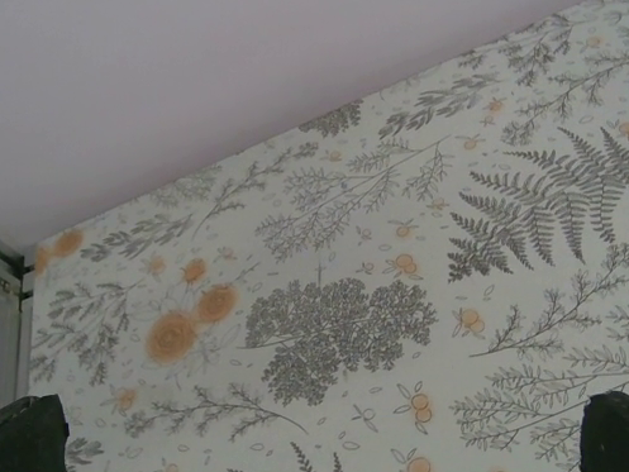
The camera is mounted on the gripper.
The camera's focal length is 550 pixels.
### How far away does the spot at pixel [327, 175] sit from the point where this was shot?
44.0 cm

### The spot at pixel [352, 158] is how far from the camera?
44.0 cm

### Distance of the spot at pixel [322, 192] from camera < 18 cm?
No

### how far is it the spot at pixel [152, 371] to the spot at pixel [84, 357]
6.5 cm

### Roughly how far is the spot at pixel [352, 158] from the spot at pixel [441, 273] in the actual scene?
12.7 cm

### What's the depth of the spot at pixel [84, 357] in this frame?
41.6 cm

